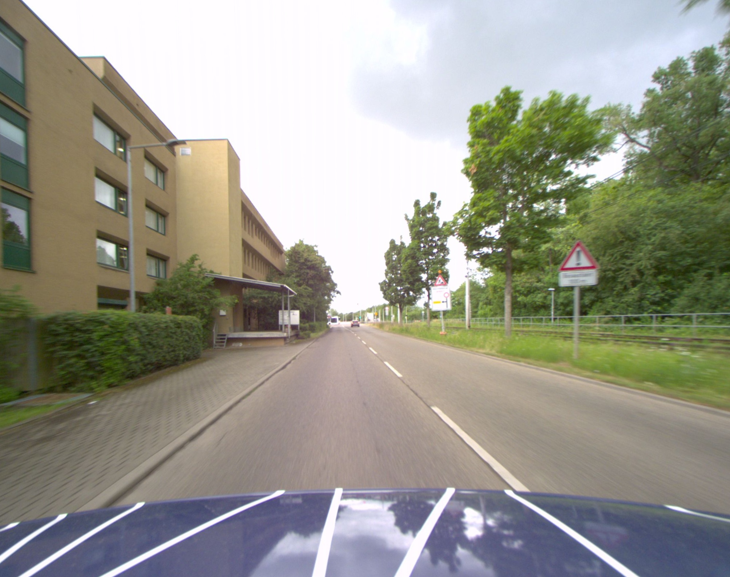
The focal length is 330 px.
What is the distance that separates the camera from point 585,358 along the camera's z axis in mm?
8831

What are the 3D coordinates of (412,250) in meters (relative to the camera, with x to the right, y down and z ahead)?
(3.48, -2.80, 26.04)

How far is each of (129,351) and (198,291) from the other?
11.3 m

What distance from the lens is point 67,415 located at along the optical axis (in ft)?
18.2

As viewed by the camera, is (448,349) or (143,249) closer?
(448,349)

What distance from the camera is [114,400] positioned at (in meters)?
6.64

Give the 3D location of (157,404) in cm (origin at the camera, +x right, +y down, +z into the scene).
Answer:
(-439, 242, 640)

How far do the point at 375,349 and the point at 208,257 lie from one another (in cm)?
1276

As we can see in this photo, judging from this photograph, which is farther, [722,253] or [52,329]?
[722,253]

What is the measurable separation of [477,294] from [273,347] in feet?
170

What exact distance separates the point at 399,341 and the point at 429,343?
3.30m

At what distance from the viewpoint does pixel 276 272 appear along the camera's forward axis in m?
45.2

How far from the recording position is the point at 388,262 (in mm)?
39416

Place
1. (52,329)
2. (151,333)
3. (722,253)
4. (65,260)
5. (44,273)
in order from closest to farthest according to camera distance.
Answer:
(52,329)
(151,333)
(44,273)
(65,260)
(722,253)

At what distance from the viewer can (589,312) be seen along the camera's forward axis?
3421 centimetres

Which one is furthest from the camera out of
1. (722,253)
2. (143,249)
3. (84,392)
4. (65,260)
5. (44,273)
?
(722,253)

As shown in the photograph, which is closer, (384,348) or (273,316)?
(384,348)

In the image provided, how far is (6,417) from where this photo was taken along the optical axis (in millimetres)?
5688

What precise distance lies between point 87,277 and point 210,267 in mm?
8274

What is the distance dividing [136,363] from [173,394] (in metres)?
1.74

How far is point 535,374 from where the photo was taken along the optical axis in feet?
29.2

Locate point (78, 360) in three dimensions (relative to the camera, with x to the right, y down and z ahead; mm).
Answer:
(-6721, 1671, 7069)

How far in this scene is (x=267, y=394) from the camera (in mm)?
7375
